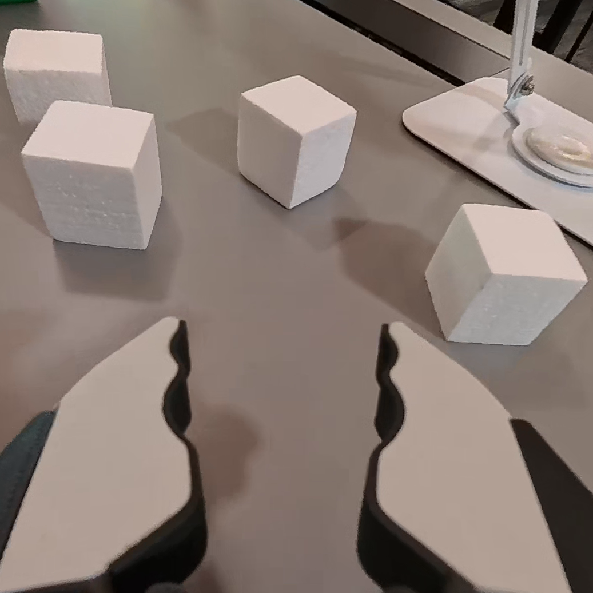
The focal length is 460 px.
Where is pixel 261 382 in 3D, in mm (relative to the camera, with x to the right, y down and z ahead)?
(-16, 41, 204)

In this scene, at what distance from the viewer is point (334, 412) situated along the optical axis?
20.1 centimetres

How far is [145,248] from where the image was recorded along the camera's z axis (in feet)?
0.813

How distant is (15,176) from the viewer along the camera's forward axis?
270 mm

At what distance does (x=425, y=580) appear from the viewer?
0.063 m

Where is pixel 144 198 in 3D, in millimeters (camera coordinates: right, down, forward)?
(-76, -46, 235)

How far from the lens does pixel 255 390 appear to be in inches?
7.94

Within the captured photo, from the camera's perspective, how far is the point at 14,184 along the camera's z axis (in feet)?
0.875

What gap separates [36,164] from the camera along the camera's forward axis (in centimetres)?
21.0

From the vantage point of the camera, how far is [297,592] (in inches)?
5.87

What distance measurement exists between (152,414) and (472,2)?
3595 mm

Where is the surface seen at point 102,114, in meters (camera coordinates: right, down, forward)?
(-0.096, -0.087, 0.237)

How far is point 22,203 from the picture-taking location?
0.843 ft
